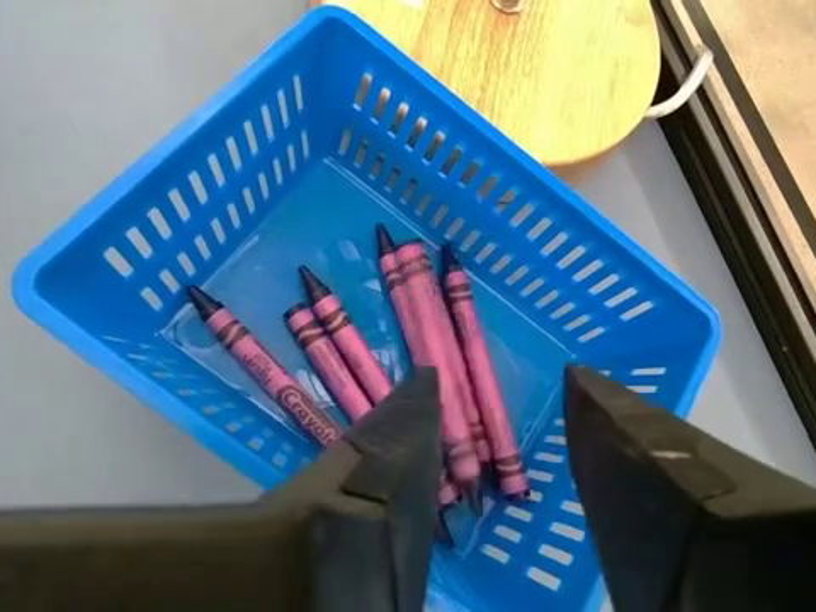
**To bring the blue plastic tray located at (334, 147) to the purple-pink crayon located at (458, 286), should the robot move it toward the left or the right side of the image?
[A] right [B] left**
A

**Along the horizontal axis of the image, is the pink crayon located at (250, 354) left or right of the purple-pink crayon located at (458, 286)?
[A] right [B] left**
B

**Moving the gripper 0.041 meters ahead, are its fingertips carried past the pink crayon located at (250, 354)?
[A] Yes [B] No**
B

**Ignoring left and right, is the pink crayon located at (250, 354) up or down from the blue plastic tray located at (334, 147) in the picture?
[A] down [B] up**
A

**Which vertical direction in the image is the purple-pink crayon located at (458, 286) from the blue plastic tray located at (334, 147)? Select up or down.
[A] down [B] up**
A

